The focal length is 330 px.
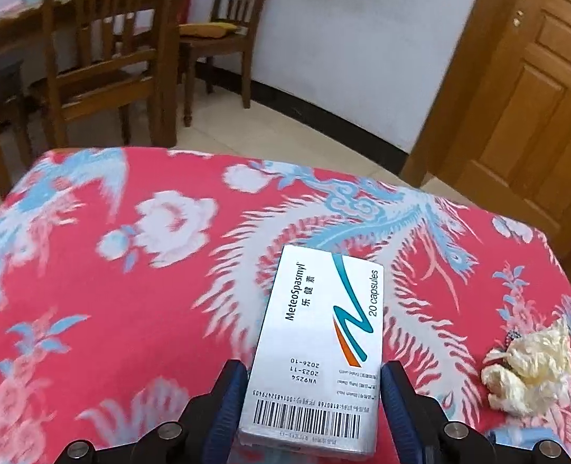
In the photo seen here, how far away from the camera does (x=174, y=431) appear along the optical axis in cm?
7.0

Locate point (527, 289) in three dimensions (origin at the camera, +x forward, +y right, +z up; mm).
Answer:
(231, 216, -44)

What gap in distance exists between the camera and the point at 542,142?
1043mm

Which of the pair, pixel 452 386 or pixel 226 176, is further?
pixel 226 176

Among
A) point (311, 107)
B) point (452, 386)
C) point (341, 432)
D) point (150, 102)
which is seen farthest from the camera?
point (311, 107)

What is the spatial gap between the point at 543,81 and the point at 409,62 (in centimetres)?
58.1

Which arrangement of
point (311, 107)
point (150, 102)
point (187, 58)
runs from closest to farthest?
1. point (150, 102)
2. point (187, 58)
3. point (311, 107)

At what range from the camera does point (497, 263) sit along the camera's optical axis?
247mm

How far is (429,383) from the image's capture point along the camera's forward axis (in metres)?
0.16

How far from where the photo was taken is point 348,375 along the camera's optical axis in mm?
111

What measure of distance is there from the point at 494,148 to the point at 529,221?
380mm

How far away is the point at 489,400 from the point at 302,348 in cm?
12.5

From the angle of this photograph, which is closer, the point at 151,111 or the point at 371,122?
the point at 151,111

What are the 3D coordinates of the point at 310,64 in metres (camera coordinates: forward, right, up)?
(1.468, 0.103, 0.837)

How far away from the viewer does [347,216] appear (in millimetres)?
252

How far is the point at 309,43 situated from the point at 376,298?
1.59 metres

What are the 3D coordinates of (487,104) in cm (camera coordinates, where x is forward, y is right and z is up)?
(116.0, 85.6, 60.0)

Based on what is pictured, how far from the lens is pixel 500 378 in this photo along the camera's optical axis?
0.14 m

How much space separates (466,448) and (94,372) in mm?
163

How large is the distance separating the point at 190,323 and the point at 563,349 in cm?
21.8

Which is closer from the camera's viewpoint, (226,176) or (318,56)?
(226,176)

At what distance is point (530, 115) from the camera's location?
103.7cm

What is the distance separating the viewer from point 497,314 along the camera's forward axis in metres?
0.20
